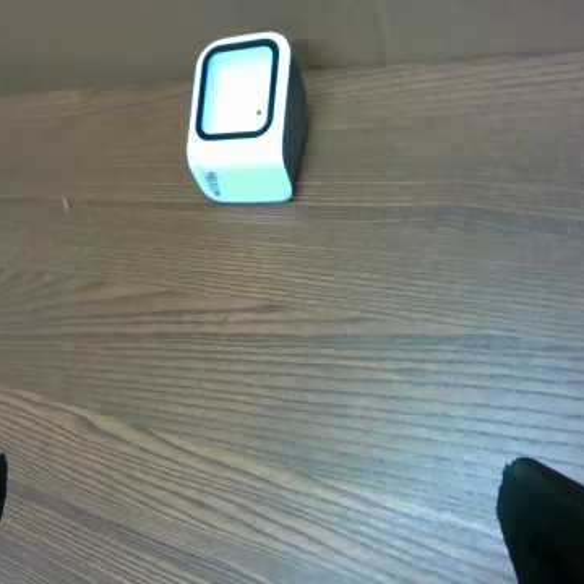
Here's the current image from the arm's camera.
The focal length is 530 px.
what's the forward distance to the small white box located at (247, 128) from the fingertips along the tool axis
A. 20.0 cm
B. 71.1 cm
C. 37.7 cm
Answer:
C. 37.7 cm
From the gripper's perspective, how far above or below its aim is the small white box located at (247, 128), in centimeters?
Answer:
up 1.2 cm
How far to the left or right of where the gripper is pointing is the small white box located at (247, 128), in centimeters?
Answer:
left 0.6 cm
